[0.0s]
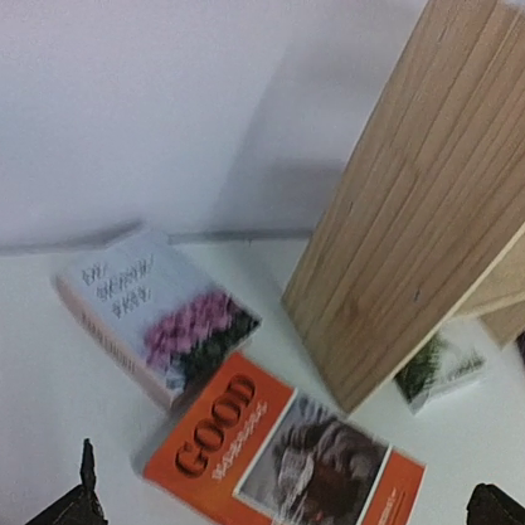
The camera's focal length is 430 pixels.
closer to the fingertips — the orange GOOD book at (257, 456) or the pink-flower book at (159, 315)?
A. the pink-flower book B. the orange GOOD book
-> B
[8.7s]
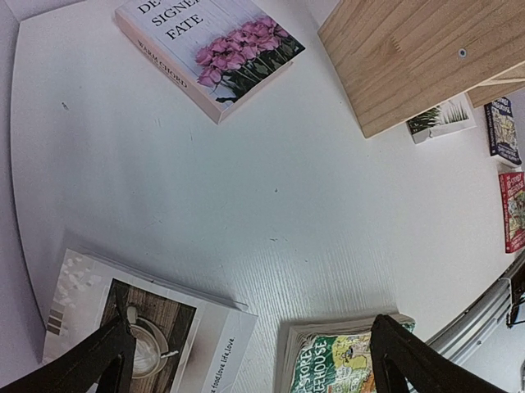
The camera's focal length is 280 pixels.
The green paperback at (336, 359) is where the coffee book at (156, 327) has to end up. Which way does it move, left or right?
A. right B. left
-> A
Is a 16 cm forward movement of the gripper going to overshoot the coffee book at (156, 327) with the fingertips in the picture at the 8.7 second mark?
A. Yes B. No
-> A
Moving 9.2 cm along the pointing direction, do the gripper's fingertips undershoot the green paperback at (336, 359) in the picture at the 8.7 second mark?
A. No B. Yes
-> B
